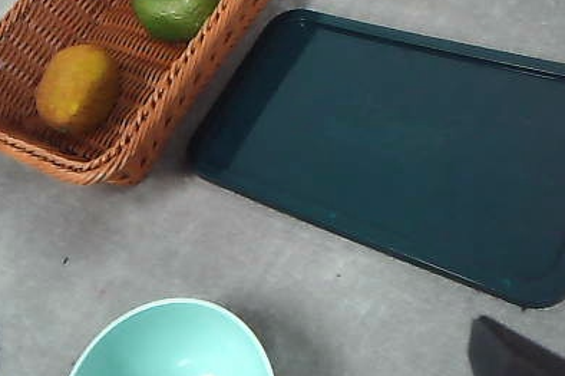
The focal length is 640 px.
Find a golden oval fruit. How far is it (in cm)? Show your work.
Pixel: (78, 86)
Edge pixels: (61, 131), (96, 45)
Size in the image = sqrt((96 - 61)^2 + (131 - 45)^2) = 93 px
Real size ≈ 7.2 cm
Depth = focal length * real size / size in the image = 640 * 7.2 / 93 = 49.5 cm
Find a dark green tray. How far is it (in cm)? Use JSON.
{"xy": [422, 151], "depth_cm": 41.9}
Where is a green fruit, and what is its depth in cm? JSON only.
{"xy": [178, 0], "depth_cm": 48.4}
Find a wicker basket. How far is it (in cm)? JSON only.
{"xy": [7, 42], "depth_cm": 52.9}
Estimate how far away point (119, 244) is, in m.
0.458
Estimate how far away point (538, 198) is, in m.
0.379
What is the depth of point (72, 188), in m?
0.498
